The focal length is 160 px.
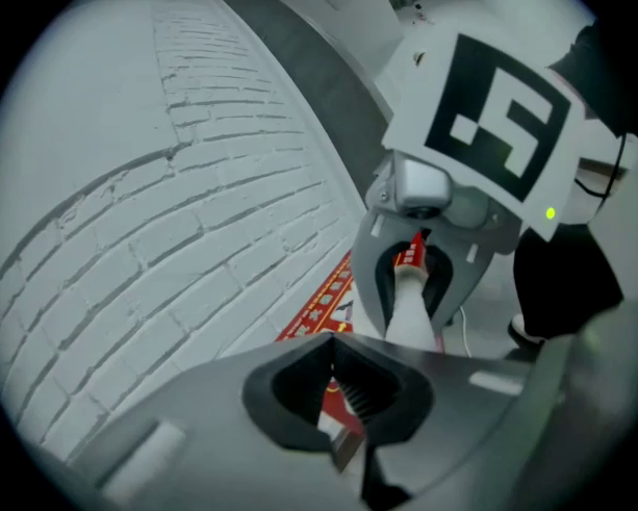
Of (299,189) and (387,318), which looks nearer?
(387,318)

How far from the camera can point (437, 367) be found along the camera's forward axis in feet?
0.123

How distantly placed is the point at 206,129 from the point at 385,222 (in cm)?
41.7

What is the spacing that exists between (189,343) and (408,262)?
0.400 m

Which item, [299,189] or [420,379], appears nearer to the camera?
[420,379]

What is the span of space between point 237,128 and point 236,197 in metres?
0.195

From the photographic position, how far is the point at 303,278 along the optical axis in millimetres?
375

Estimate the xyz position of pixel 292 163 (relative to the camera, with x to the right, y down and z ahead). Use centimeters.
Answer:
(-7.5, -25.9, 40.3)

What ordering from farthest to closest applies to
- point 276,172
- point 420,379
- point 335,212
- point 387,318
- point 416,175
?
point 335,212 → point 276,172 → point 387,318 → point 416,175 → point 420,379

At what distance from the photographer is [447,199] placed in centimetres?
6.3

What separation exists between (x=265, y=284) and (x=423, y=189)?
12.11 inches

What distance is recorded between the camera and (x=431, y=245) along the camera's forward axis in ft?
0.332

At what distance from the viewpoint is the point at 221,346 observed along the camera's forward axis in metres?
0.231

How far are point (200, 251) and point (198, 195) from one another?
0.106 m

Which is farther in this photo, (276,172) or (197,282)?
(276,172)

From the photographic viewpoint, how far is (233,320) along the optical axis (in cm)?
25.6

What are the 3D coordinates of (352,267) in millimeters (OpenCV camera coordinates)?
(28, 10, 127)

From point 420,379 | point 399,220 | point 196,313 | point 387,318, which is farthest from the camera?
point 196,313

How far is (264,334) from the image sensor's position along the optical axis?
29.0cm

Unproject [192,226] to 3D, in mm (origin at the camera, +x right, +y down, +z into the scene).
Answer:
(-222, -51, 230)

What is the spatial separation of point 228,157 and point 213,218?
0.477ft

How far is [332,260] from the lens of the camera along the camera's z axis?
45.0 cm

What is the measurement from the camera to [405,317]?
11.4 centimetres
